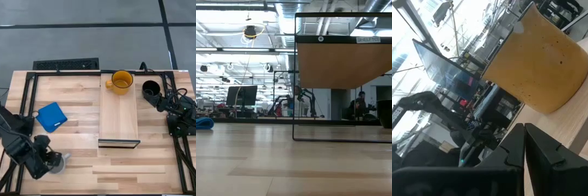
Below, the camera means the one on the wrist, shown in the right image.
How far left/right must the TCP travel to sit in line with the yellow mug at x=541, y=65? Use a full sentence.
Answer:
For the fingers to line up with the yellow mug at x=541, y=65, the hand should shift 2.5cm to the right.
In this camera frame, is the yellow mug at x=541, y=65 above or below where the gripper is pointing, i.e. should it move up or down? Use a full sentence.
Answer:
In image space, the end effector points at the yellow mug at x=541, y=65 after moving up.
